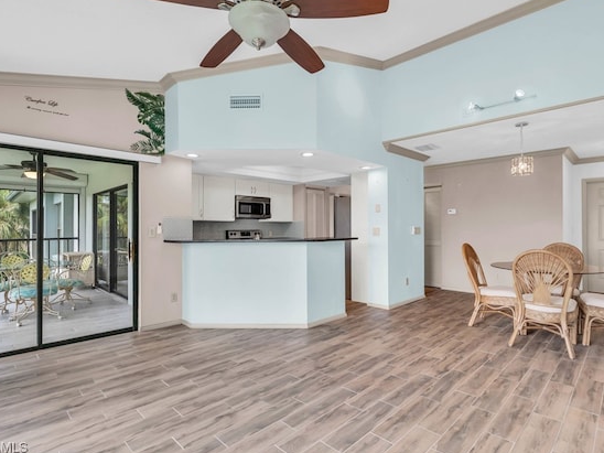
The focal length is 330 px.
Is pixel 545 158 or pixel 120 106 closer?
pixel 120 106

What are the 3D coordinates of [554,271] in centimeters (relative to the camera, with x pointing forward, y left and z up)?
(308, -234, -42)

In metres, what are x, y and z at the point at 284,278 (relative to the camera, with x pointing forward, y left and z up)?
(3.95, 0.20, -0.61)

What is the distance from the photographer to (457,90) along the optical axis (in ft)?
12.0

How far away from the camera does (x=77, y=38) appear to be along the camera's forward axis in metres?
2.91

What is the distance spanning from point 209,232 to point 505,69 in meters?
4.89

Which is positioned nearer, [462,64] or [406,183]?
[462,64]

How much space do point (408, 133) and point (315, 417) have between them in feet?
11.1

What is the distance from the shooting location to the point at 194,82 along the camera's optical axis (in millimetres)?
3610

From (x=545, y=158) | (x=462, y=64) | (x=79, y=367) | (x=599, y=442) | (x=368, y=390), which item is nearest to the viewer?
(x=599, y=442)

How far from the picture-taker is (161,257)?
13.2 ft

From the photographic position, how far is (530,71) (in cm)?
316

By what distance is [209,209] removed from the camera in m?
5.71

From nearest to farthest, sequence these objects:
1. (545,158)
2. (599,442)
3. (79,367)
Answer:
(599,442) < (79,367) < (545,158)

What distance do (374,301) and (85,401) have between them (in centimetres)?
367

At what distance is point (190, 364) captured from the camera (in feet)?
9.58

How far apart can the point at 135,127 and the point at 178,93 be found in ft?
2.18

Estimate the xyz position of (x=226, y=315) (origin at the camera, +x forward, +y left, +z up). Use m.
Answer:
(3.97, 0.89, -1.06)

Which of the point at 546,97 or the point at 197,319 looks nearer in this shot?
the point at 546,97

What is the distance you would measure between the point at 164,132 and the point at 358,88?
2394 mm

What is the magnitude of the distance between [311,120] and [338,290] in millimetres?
2159

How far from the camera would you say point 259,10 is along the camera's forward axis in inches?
75.6

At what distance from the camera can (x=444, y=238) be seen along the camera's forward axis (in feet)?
20.2
